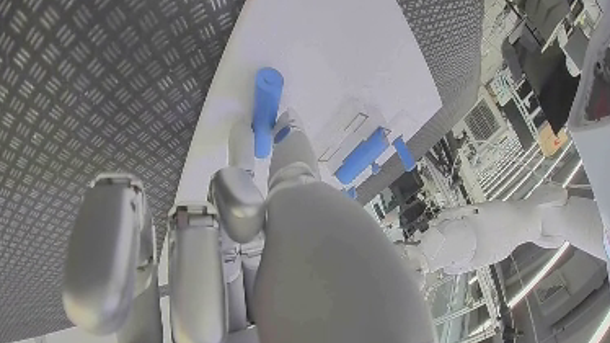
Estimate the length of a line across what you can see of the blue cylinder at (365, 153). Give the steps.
Actual size ~ 6.3 cm
Opposite edges: (339, 179), (387, 132)
Apparent size = sqrt((387 - 339)**2 + (179 - 132)**2) = 67 px
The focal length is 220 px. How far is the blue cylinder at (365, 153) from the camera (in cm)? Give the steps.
Distance from the camera = focal length * actual size / apparent size = 220 * 6.3 / 67 = 20.7 cm
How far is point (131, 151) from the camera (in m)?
0.10
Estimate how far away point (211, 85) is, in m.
0.10
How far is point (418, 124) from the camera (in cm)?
31.9
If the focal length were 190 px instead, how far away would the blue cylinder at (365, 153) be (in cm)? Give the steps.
Distance from the camera = focal length * actual size / apparent size = 190 * 6.3 / 67 = 17.9 cm
